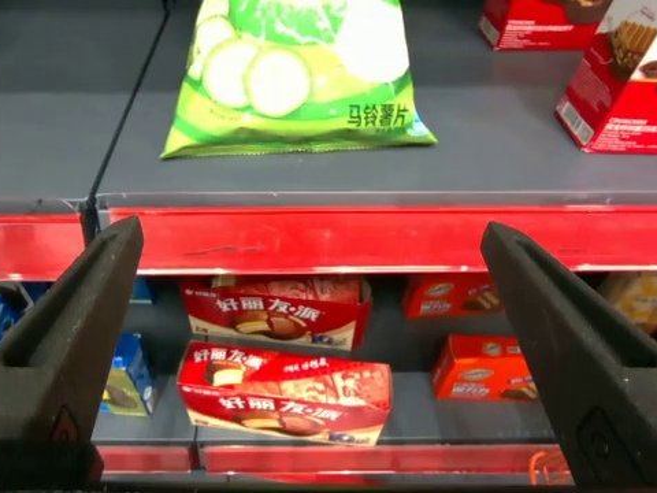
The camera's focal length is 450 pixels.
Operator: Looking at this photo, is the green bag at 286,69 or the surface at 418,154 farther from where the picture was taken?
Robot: surface at 418,154
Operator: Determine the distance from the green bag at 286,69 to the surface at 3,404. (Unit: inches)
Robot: 9.2
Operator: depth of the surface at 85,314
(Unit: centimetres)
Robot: 8.2
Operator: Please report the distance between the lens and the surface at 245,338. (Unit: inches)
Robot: 25.9
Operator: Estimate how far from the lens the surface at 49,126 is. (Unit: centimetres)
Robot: 30.1
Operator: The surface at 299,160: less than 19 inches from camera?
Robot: yes
